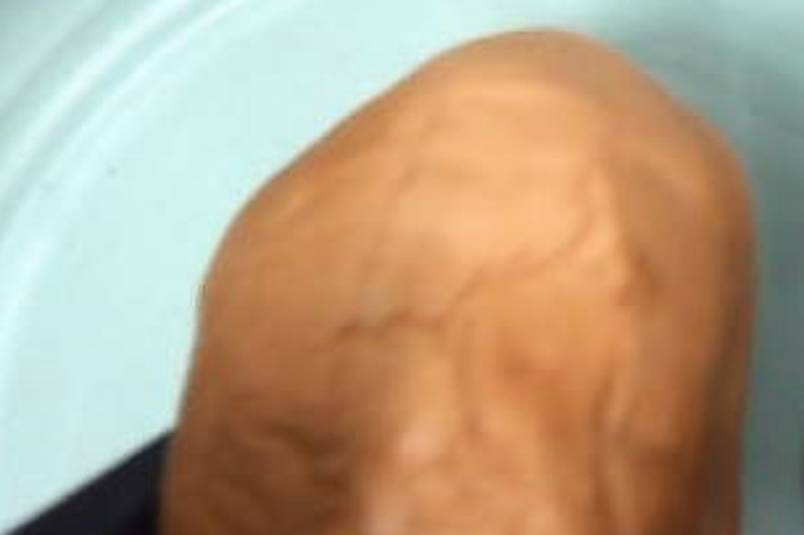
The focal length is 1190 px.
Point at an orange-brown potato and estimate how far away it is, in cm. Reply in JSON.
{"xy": [449, 502], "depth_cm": 9.2}
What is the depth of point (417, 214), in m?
0.10
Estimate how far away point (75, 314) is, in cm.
15.8
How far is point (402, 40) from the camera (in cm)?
15.6
